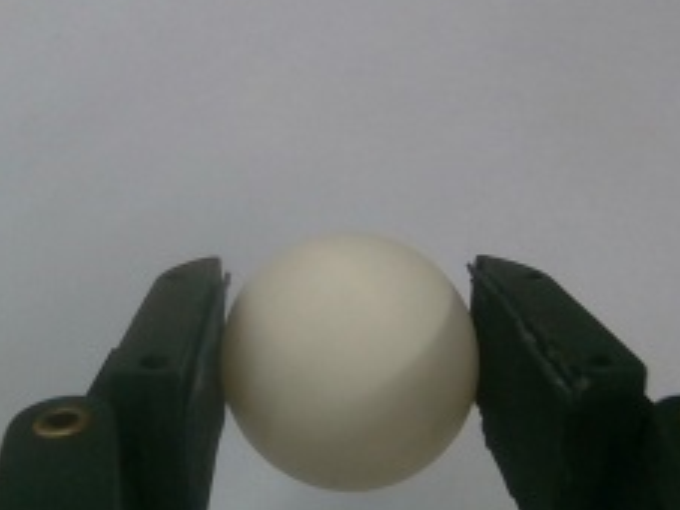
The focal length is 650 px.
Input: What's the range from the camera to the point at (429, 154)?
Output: 0.289m
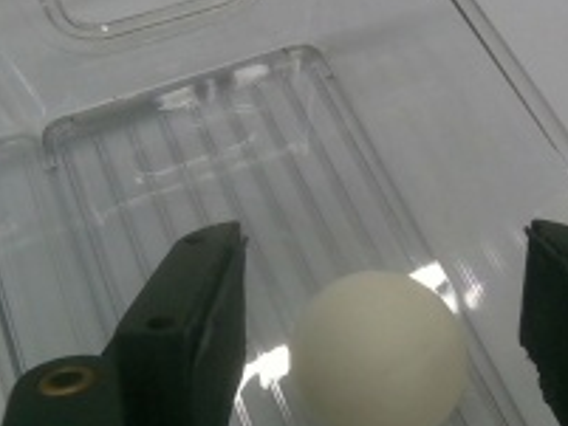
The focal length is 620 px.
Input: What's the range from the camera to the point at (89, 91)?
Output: 0.194m
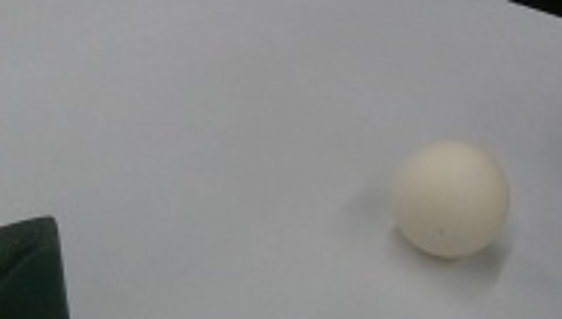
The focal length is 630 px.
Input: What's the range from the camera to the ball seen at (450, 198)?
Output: 0.204m
